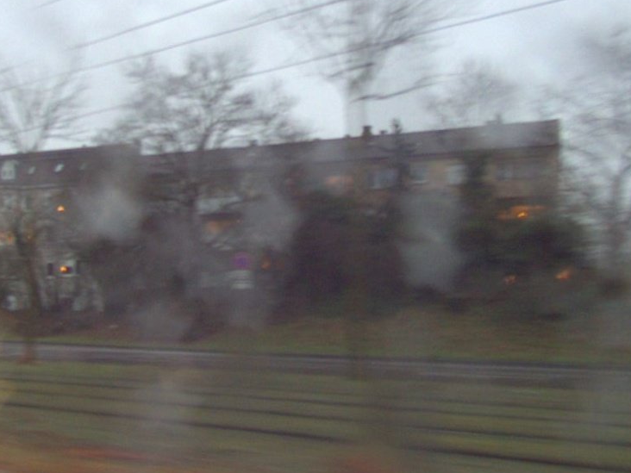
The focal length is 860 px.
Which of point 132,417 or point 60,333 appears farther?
point 60,333

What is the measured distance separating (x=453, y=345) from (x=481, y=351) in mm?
1268

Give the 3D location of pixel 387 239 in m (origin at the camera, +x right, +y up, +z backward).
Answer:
(2.87, -0.15, -35.97)

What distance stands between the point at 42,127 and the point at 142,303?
754 inches

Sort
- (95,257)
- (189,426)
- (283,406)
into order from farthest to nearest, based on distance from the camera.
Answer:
(95,257) > (283,406) > (189,426)

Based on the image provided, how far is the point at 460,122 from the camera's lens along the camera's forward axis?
3747 cm

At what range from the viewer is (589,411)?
11.9 metres

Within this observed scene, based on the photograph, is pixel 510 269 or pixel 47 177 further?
pixel 47 177

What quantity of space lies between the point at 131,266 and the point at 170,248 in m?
3.75

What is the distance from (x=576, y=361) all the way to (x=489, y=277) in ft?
25.2

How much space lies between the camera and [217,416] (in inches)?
441

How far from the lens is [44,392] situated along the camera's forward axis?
14627 millimetres

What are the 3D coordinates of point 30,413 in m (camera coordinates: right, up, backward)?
(-3.99, -2.40, -11.55)

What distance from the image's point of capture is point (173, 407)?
12.4 metres

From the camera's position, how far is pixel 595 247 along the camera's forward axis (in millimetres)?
29594

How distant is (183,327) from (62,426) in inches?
1009

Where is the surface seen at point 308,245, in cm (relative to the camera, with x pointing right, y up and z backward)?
(-37, -40, -3573)

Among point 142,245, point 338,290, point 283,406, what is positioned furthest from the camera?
point 142,245

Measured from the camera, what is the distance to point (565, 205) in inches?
1208

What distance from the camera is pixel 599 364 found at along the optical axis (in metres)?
22.4

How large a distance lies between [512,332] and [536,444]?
18.7 m

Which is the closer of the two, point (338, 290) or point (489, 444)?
point (489, 444)

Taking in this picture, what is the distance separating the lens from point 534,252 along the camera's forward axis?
98.3 feet
